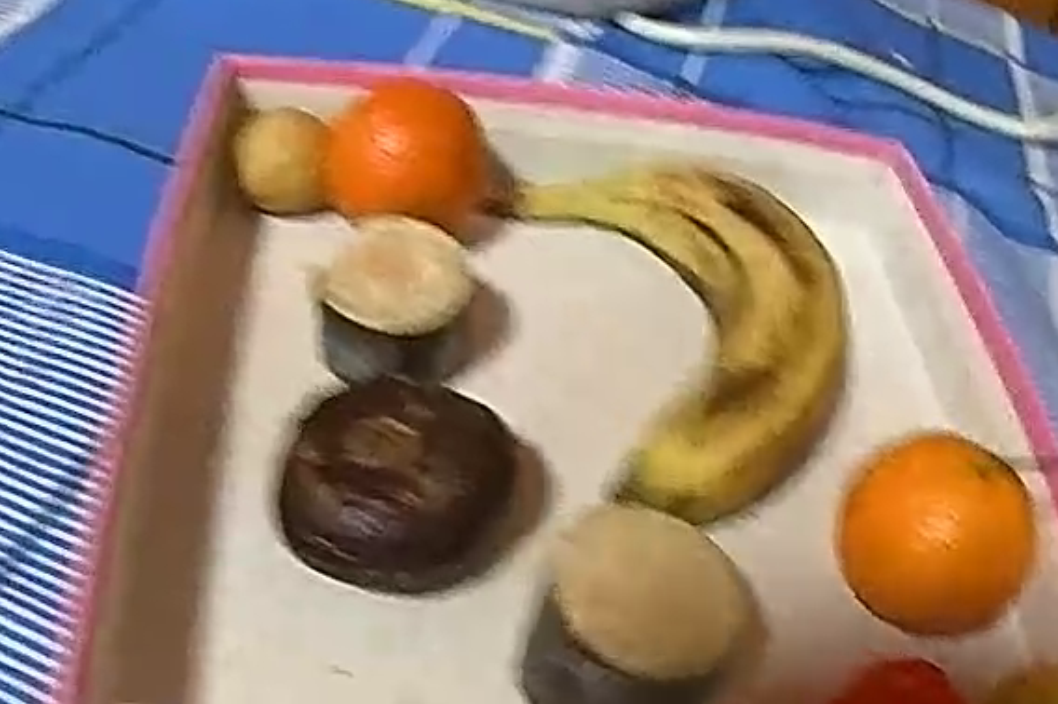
A puck slides from the pale round fruit located at (274,148) horizontally toward the left border of the image. Will it go over the image's central vertical line? Format: JSON
=> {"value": "no"}
To slide the orange located at (937,518) away from the dark round fruit located at (399,475), which way do I push it, left or right, from the camera's view? Format: JSON
=> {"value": "right"}
If a tool sweeps the orange located at (937,518) rightward in the camera image, does the orange located at (937,518) get closer to the pale round fruit located at (274,148)? Format: JSON
=> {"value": "no"}
